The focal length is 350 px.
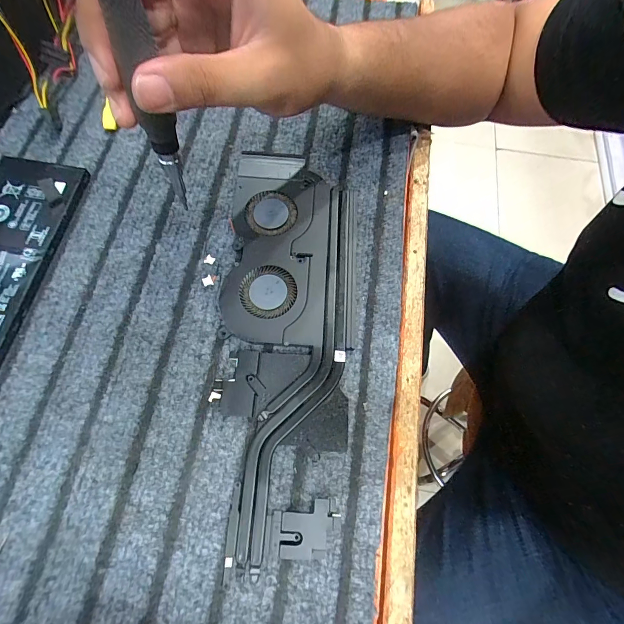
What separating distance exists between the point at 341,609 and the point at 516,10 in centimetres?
47.5

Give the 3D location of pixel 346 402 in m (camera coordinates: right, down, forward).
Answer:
(0.024, 0.063, 0.240)

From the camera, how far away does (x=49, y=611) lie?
0.641 ft

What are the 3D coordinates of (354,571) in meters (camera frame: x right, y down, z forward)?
(0.025, 0.155, 0.206)

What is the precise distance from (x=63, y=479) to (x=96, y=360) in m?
0.076

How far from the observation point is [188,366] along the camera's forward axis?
0.245m

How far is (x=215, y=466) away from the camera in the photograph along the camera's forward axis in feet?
0.733

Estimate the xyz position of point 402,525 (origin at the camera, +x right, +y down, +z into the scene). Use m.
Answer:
(0.057, 0.136, 0.219)

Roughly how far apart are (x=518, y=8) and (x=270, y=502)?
445 millimetres

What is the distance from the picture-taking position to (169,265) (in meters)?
0.271

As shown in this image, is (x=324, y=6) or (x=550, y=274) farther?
(x=550, y=274)

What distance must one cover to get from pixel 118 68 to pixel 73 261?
0.164 metres

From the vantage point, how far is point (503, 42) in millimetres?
295

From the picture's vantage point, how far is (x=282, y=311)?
253mm

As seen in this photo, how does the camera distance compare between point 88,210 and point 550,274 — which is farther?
point 550,274

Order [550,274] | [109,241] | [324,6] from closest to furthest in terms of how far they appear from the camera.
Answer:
1. [109,241]
2. [324,6]
3. [550,274]

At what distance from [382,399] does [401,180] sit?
0.193m

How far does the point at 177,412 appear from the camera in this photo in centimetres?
23.4

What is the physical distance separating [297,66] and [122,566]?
0.299 m

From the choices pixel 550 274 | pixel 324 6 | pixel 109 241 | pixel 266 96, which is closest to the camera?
pixel 266 96

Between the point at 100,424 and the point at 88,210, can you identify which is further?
the point at 88,210

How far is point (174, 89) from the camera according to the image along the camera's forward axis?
0.161 metres

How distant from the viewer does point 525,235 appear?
1.474 metres
